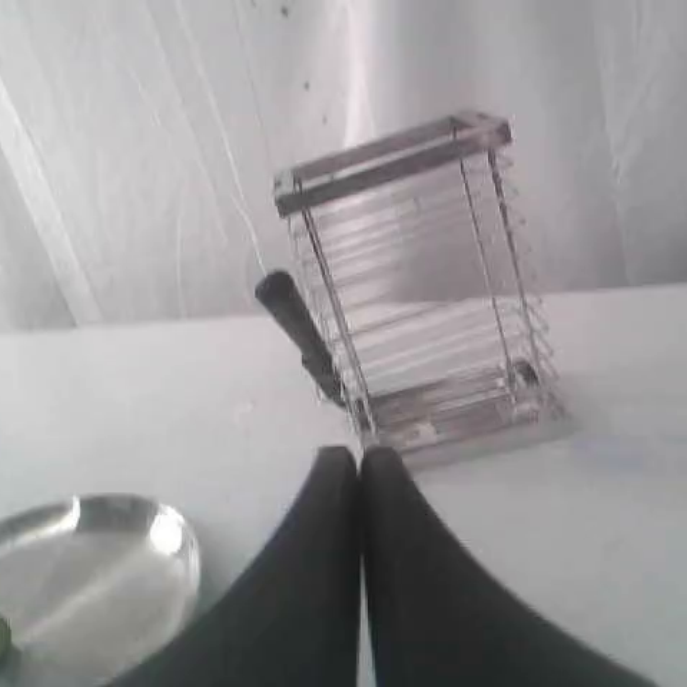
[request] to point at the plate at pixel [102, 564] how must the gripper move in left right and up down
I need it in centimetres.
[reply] 16.1 to the left; 25.3 down
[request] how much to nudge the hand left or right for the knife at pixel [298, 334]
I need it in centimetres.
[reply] 2.8 to the left
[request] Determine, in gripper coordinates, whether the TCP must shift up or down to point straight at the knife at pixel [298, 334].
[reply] down
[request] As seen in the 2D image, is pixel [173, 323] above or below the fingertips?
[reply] above
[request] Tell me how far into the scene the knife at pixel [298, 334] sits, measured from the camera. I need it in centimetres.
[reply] 47.8
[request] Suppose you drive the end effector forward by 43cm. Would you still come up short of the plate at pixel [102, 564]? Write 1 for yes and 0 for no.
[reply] 0
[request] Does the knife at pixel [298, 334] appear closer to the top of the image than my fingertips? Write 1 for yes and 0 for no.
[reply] 1
